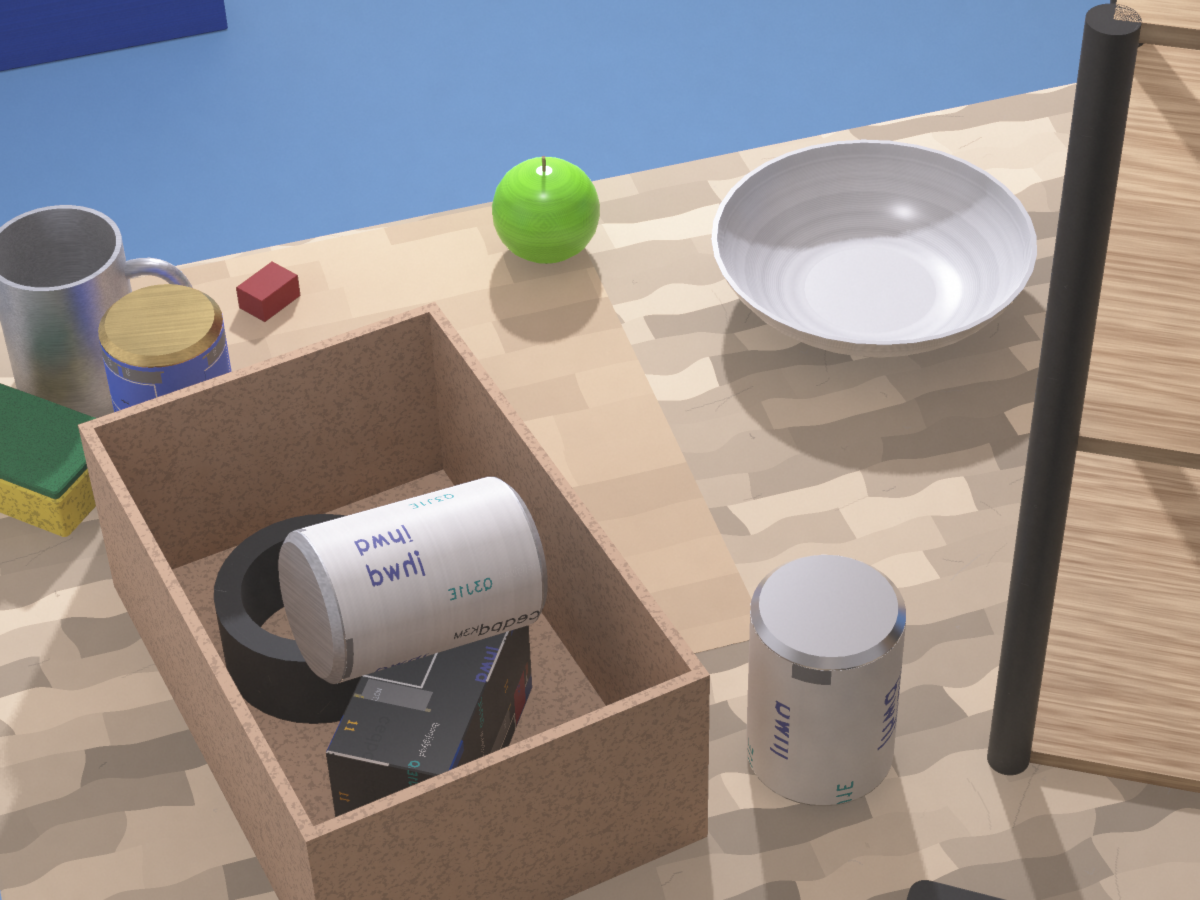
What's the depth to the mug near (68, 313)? ~1.41 m
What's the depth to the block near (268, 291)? ~1.52 m
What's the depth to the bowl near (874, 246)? ~1.56 m
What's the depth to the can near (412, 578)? ~1.17 m
